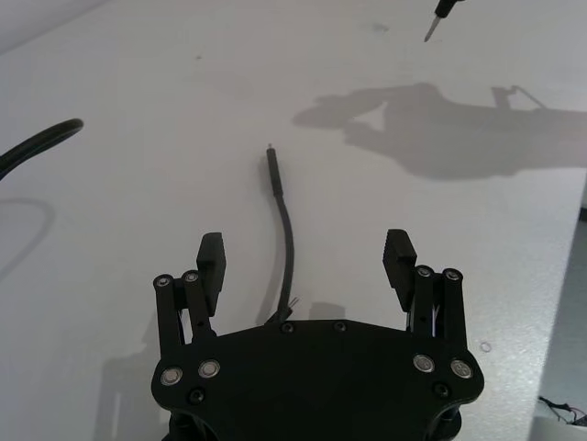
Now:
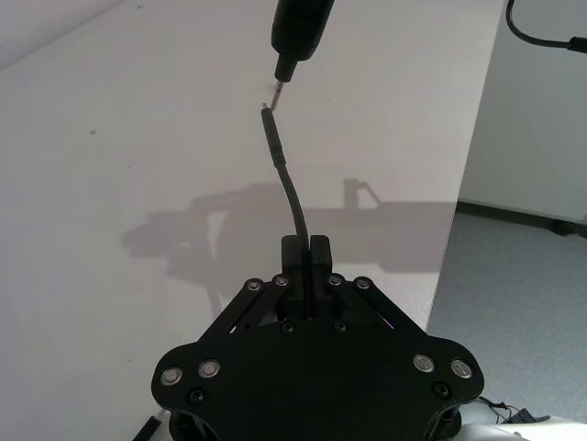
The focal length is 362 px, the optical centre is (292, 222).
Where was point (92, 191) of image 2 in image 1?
[187, 126]
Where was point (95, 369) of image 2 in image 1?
hidden
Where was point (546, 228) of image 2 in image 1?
out of view
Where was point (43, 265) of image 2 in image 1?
[144, 188]
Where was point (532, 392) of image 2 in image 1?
out of view
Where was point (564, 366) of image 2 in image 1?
out of view
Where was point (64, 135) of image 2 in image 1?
[160, 77]
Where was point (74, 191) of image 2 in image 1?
[171, 126]
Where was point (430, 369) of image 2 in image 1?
on the gripper
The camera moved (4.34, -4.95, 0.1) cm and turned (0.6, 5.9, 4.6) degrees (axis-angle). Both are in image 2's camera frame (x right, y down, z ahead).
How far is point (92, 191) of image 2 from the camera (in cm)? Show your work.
Same point in image 1: (187, 126)
Lens distortion: small
Without the rotation = (187, 126) rotated by (-0.6, -5.9, -4.6) degrees = (138, 137)
Shift in y = 137 - 191 = -54 px
Pixels from centre = 137 - 222 = -85 px
Depth = (focal length · move down - pixels from centre · move ahead) / shift = (362 · (-4.95) - (-85) · 0.1) / (-54) = (-1791.9 - (-8.5)) / (-54) = -1783.4 / (-54) = 33.0 cm
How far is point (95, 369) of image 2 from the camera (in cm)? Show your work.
Same point in image 1: hidden, so can't triangulate
Estimated depth ≈ 23.9 cm
